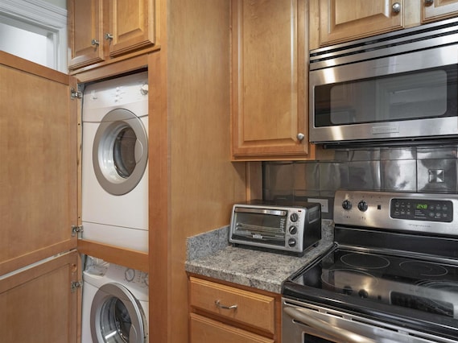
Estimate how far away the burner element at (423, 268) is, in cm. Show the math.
Edges: (399, 265), (447, 272)
True size: about 21.7 cm
Size in the image = sqrt((447 - 399)^2 + (272 - 265)^2) = 49 px
Focal length: about 300 px
Depth = focal length * true size / size in the image = 300 * 21.7 / 49 = 132.9 cm
